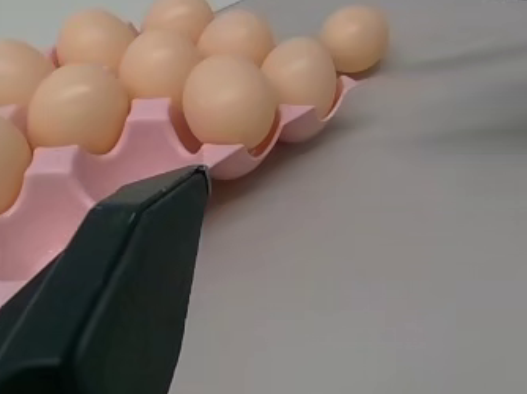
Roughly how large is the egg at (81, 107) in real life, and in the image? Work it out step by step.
Real size ≈ 3.8 cm
Endpoints: (30, 101), (127, 113)
Apparent size = √((127 - 30)² + (113 - 101)²) = 98 px
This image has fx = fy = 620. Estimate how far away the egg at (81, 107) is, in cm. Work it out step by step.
Depth = focal length × real size / apparent size = 620 × 3.8 / 98 = 24.0 cm
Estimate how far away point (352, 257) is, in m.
0.246
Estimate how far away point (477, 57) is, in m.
0.384
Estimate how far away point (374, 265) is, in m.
0.243
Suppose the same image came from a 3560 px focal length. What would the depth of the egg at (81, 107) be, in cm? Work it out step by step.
Depth = focal length × real size / apparent size = 3560 × 3.8 / 98 = 138.0 cm
